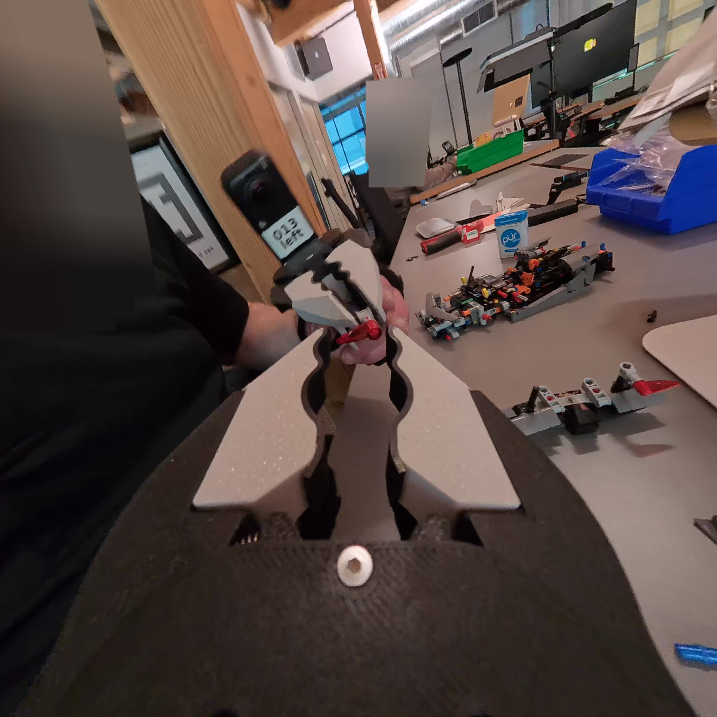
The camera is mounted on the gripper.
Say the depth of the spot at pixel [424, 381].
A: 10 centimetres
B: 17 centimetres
A: 10 centimetres
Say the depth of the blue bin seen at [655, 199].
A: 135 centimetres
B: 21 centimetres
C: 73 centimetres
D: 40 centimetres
D: 40 centimetres
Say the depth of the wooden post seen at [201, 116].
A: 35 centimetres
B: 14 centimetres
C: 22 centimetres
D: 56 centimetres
D: 56 centimetres
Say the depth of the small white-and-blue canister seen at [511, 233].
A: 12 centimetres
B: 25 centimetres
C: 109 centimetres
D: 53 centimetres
D: 53 centimetres
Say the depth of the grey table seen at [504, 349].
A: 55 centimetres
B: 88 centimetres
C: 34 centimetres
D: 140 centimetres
C: 34 centimetres
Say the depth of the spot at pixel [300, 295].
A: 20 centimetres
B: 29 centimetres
A: 20 centimetres
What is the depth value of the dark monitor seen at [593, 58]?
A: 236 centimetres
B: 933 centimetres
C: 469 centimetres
C: 469 centimetres
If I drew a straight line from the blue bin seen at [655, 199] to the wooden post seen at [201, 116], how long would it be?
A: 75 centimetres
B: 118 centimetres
A: 75 centimetres
